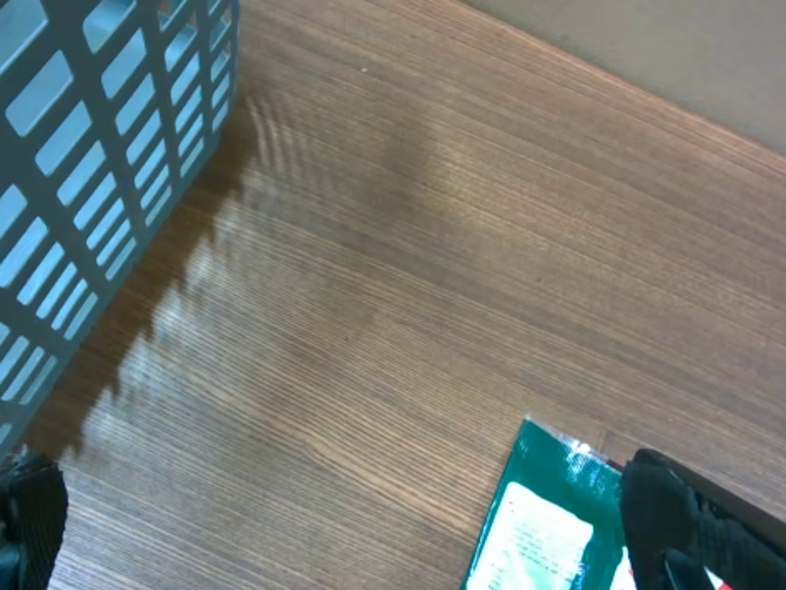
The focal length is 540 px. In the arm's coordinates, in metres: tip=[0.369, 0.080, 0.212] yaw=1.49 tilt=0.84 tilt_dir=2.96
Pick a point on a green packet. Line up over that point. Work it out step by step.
Green packet: at (550, 540)
Where the gripper would land: (300, 496)
Offset right in the picture ≈ 0.140 m
Offset up in the picture ≈ -0.023 m
Picture right, in the arm's axes = (cos(yaw), sin(yaw)) = (cos(1.49), sin(1.49)) = (0.081, 0.997)
Picture up, in the arm's axes = (-sin(yaw), cos(yaw)) = (-0.997, 0.081)
Move = offset right × picture right + offset up × picture up = 0.140 × (0.081, 0.997) + (-0.023) × (-0.997, 0.081) = (0.034, 0.138) m
Target = tip + move = (0.369, 0.080) + (0.034, 0.138) = (0.403, 0.218) m
Distance to move = √(0.034² + 0.138²) = 0.142 m
Lined up before the move (within 0.02 m)? 0.142 ≥ 0.02, so no
